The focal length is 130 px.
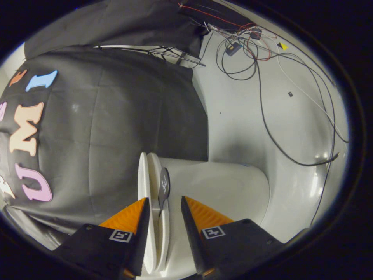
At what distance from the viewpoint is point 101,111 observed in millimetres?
450

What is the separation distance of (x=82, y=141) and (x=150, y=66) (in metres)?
0.59

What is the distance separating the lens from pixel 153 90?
0.55 metres

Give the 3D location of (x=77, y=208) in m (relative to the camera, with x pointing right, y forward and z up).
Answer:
(-0.579, 0.380, -0.447)

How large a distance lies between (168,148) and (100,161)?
1.046 feet

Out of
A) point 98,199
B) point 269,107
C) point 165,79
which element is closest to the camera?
point 269,107

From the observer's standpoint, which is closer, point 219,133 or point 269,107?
point 269,107

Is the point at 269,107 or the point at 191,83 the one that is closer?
the point at 269,107

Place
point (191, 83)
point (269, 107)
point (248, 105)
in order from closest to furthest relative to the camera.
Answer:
1. point (269, 107)
2. point (248, 105)
3. point (191, 83)

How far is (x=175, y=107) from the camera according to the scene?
57.8 centimetres

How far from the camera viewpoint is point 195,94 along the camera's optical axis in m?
0.67

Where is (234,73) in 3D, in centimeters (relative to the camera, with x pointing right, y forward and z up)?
(20.5, 40.8, 30.3)

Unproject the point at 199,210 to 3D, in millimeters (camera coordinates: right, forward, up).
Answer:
(17, 106, -80)

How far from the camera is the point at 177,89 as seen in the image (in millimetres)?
611

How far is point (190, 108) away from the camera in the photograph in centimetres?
60.1

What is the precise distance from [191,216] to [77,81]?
2.527 ft

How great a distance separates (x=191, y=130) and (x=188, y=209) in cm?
49.2

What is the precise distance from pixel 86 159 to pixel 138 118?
32.7 cm

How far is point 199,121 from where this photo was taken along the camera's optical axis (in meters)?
0.60

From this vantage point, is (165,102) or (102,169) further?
(165,102)

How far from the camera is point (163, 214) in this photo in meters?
0.13

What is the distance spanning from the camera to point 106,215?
1.423 ft

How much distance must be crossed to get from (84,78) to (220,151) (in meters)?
0.77
